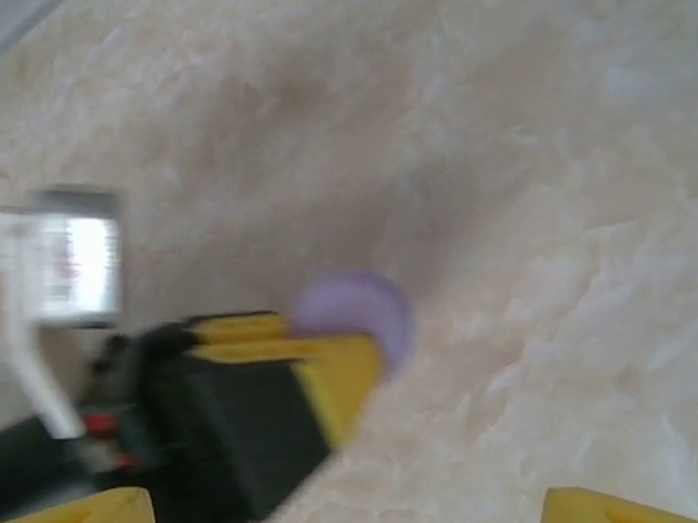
Would the white block at (65, 266) be farther from the viewpoint than pixel (99, 37)? Write 1 for yes and 0 for no. 0
Would pixel (240, 9) be farther from the viewpoint than pixel (63, 286)? Write 1 for yes and 0 for no. 1
Would pixel (383, 180) be farther from the viewpoint than pixel (518, 497)? Write 1 for yes and 0 for no. 1
Would pixel (32, 472) be farther from the viewpoint than pixel (517, 76)? Write 1 for yes and 0 for no. 0
I'd like to know the distance between pixel (383, 180) and the white block at (65, 266). 19.6 cm.
